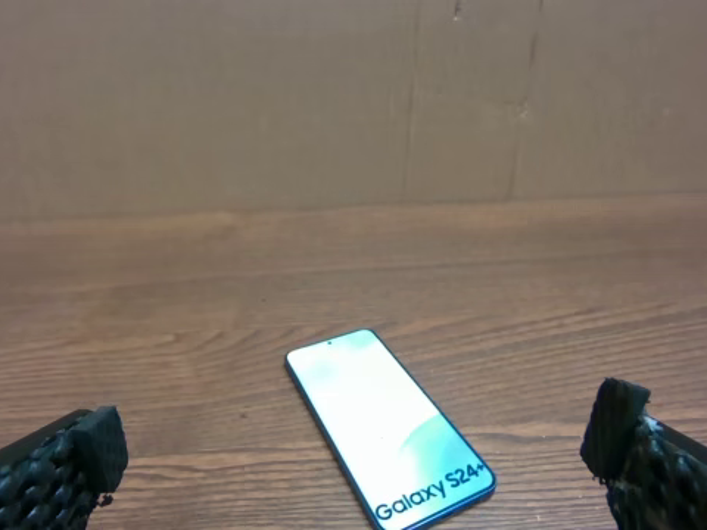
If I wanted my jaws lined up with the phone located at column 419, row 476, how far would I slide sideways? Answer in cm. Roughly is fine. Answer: 4 cm to the right.
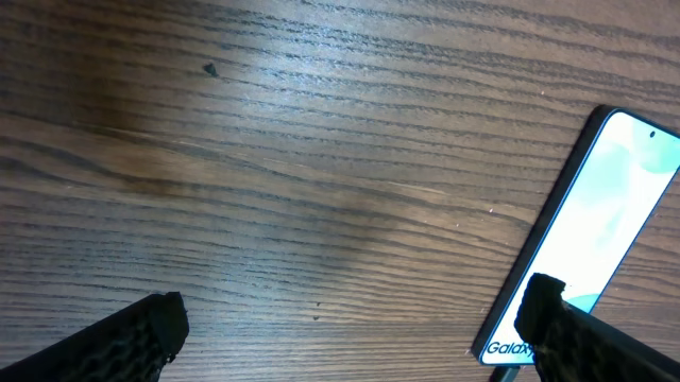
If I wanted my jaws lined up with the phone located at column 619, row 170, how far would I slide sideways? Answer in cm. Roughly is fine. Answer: 15 cm to the right.
